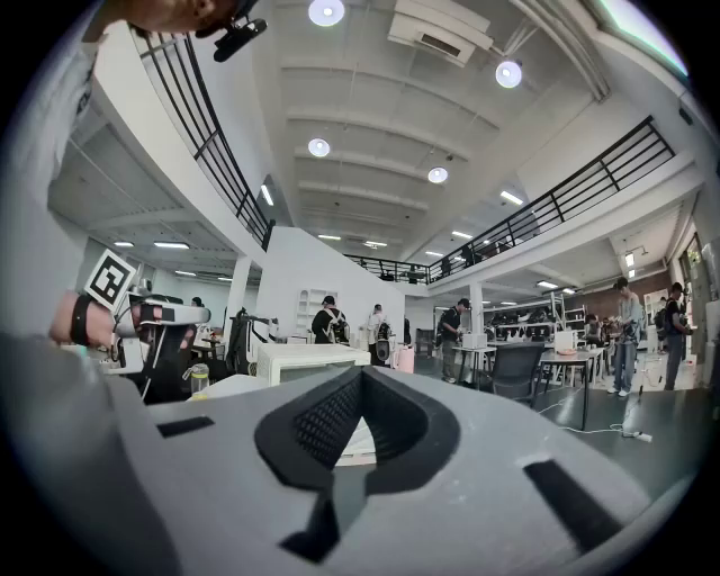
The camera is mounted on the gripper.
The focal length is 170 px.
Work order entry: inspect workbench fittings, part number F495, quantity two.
Query: how far away is the point at (300, 361) from the camera in this shot
Answer in centimeters. Return JSON.
Result: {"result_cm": 51}
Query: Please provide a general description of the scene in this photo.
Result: The photo shows a large, bright indoor workspace with a high white ceiling, round lamps and an upper level with dark railings. Several people are standing around the room near tables and equipment. Part of a person with a black-and-white square marker near the hand is visible close to the camera on the left.
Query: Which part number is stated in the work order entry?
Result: F495
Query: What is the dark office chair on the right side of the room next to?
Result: A table.
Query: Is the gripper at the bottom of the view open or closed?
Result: The gripper's jaws appear to be open, with a gap between them.
